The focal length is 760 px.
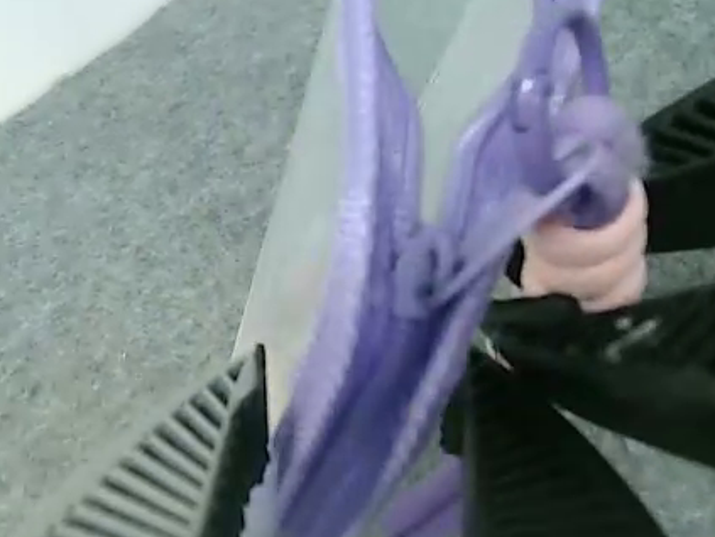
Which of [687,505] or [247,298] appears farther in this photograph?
[247,298]

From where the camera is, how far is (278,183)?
14.78 inches

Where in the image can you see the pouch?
[448, 27]

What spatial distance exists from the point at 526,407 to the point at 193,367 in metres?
0.220

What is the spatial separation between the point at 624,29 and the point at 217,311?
25.5 centimetres

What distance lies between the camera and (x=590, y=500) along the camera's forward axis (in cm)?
9.5

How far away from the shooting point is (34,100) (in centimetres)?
46.9

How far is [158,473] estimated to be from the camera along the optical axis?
97 mm

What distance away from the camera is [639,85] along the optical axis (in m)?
0.371

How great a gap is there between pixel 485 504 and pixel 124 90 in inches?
16.45

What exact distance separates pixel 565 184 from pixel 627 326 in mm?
20

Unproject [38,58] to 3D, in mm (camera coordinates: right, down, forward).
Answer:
(-198, -130, 463)

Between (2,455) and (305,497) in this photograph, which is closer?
(305,497)

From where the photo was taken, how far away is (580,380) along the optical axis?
102mm

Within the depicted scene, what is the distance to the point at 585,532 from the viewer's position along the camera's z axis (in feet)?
0.292

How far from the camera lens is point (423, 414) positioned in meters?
0.123

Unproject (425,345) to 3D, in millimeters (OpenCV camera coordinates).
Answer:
(10, 12, 117)

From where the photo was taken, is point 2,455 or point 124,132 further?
point 124,132
